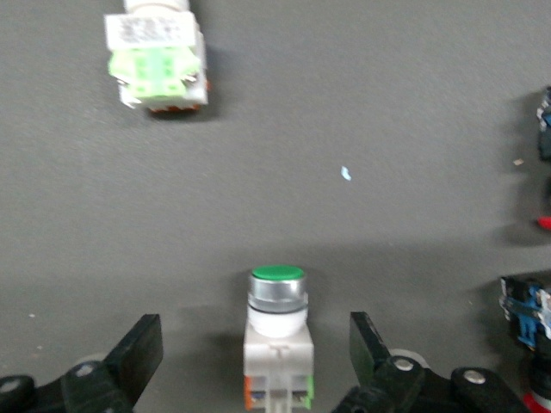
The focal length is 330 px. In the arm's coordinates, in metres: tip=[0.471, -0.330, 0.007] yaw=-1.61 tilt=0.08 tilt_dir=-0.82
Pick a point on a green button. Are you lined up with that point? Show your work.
Green button: pixel (276, 340)
Spot straight below the gripper: (257, 336)
Error right in the image ≈ 0.009 m
Error up in the image ≈ 0.003 m
Image right, in the arm's axes = (cos(yaw), sin(yaw)) = (cos(-1.61), sin(-1.61)) = (-0.039, -0.999)
Image up, in the arm's axes = (-sin(yaw), cos(yaw)) = (0.999, -0.039)
Move = error right × image right + error up × image up = 0.009 × (-0.039, -0.999) + 0.003 × (0.999, -0.039) = (0.003, -0.009) m
New position = tip + move = (0.471, -0.330) + (0.003, -0.009) = (0.474, -0.339) m
Length of the move = √(0.003² + (-0.009)²) = 0.009 m
Lined up (within 0.02 m)? 0.009 < 0.02, so yes
